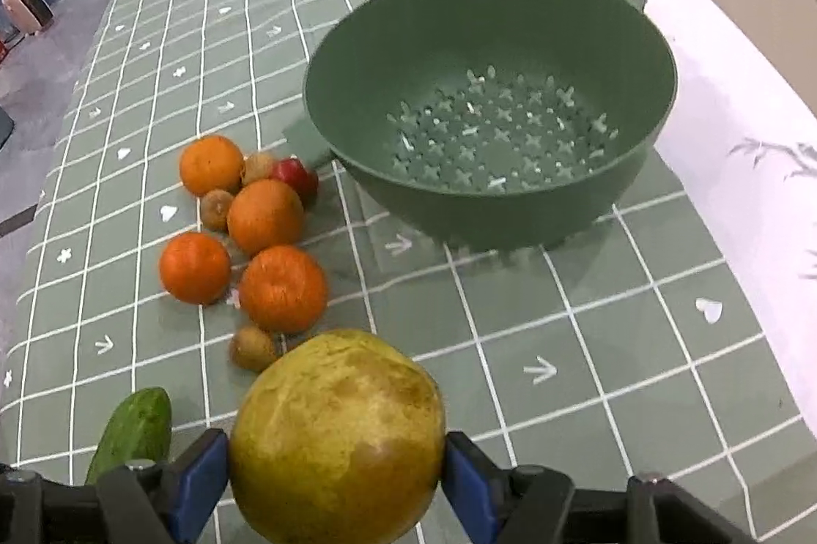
<question>Assuming they are the same real size, which would fill less of this camera's frame, the large yellow-green round fruit at pixel (x=338, y=434) or the cucumber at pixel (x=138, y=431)?</question>
<answer>the cucumber</answer>
<question>To widen the gap between the cucumber and the large yellow-green round fruit at pixel (x=338, y=434) by moving only the large yellow-green round fruit at pixel (x=338, y=434), should it be shoved left or right in the image?</question>
<answer>right</answer>
<question>Horizontally in the camera view, the space between the large yellow-green round fruit at pixel (x=338, y=434) and the cucumber lies on which side of the cucumber, left or right?</question>
<answer>right</answer>
